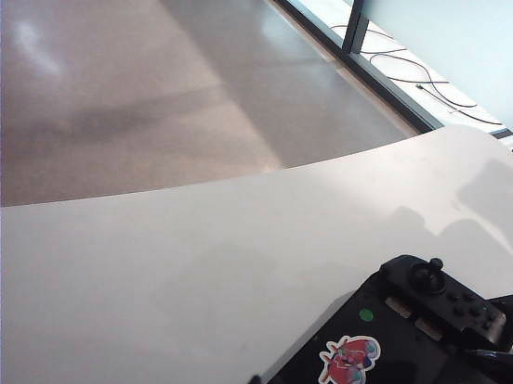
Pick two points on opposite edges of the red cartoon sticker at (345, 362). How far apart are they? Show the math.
True span ≈ 3.4 cm
Edge pixels: (323, 362), (374, 364)
Span in pixels = √((374 - 323)² + (364 - 362)²) = 51 px
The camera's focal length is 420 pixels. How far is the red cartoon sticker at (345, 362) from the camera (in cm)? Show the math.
Distance = focal length × true span / span in pixels = 420 × 3.4 / 51 = 28.0 cm
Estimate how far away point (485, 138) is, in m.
0.564
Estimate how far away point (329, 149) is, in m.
1.652
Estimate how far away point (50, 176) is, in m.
1.274
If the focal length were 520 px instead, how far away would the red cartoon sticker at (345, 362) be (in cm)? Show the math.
Distance = focal length × true span / span in pixels = 520 × 3.4 / 51 = 34.7 cm
